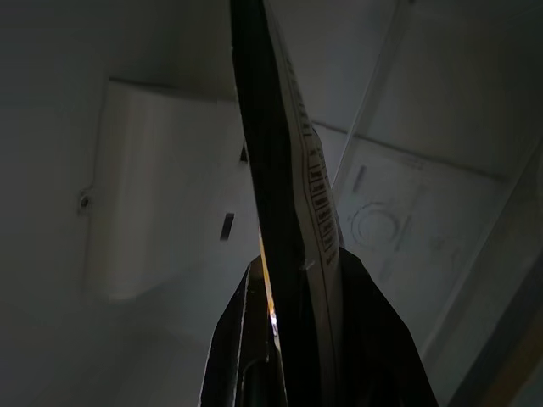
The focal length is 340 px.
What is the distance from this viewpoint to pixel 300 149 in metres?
0.065

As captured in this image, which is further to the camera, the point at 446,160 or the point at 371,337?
the point at 446,160

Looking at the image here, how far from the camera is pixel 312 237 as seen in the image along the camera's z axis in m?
0.064

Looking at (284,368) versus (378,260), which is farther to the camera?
(378,260)

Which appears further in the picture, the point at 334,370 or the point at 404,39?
the point at 404,39

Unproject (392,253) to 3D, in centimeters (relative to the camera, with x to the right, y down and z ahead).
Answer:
(12.1, 5.5, 34.6)

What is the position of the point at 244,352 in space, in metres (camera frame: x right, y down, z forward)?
(-0.005, 0.028, 0.064)

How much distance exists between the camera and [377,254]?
1.140ft

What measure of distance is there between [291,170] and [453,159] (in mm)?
304

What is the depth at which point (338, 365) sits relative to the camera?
0.066m

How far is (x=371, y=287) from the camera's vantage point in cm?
7.4

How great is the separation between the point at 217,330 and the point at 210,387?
1.1cm

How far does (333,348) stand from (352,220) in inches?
11.19

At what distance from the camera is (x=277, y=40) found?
64mm

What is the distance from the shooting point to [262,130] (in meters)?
0.060

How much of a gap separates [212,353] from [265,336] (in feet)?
0.035

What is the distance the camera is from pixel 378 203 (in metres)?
0.336

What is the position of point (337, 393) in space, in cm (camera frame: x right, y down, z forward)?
(1.2, 3.7, 6.5)

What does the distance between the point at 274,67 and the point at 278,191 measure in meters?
0.023

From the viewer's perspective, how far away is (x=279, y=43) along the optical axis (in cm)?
6.5
